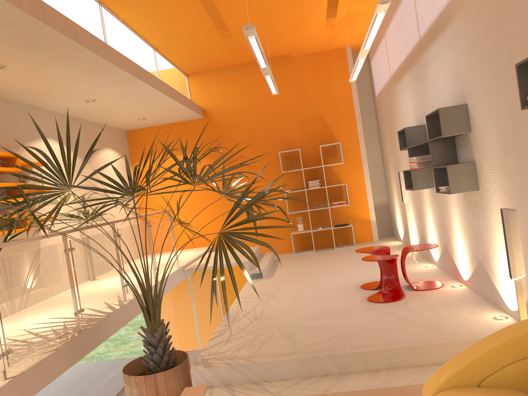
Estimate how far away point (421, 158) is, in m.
5.411
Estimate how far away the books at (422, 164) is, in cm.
542.1
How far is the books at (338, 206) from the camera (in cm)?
876.5
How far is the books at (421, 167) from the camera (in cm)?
541.5
